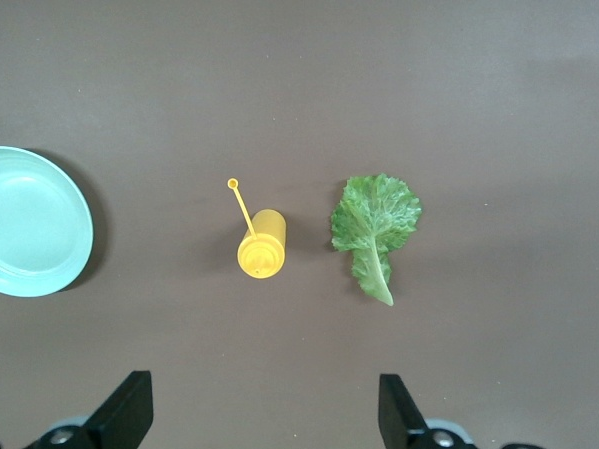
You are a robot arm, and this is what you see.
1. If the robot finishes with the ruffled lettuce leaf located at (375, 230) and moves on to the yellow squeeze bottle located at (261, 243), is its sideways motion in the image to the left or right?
left
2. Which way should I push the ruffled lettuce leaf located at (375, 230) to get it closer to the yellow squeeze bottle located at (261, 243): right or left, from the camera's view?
left
